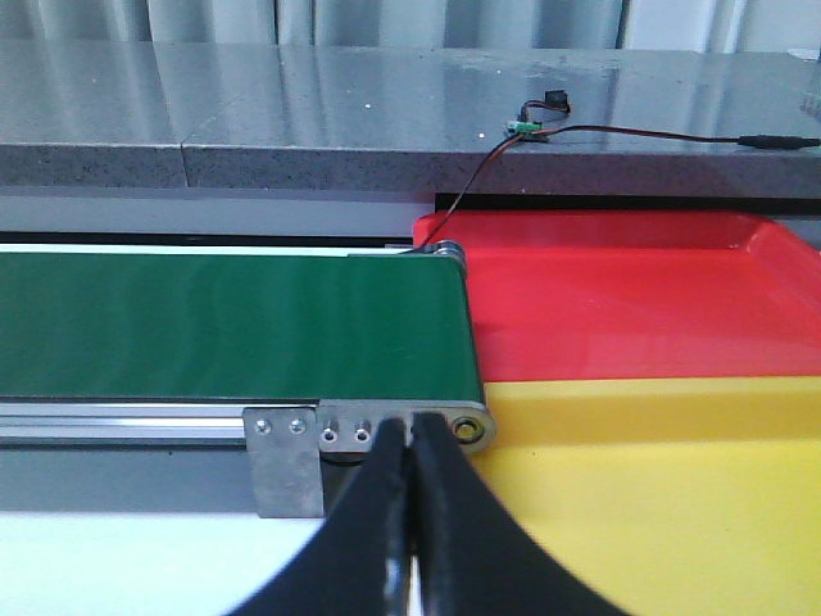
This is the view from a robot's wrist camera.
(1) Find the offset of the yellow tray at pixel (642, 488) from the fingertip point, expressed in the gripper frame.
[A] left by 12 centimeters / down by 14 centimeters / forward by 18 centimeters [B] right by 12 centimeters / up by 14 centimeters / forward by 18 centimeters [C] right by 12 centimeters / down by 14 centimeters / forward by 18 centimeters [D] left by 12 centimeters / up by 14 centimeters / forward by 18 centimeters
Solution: [C] right by 12 centimeters / down by 14 centimeters / forward by 18 centimeters
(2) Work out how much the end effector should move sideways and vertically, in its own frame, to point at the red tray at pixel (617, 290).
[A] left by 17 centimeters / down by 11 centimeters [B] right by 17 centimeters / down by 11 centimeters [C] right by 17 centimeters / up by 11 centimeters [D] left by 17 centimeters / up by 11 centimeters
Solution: [B] right by 17 centimeters / down by 11 centimeters
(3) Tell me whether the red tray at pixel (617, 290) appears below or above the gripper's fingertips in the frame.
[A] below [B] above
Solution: [B] above
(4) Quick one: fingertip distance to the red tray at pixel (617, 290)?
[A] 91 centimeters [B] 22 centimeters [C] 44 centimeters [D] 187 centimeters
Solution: [C] 44 centimeters
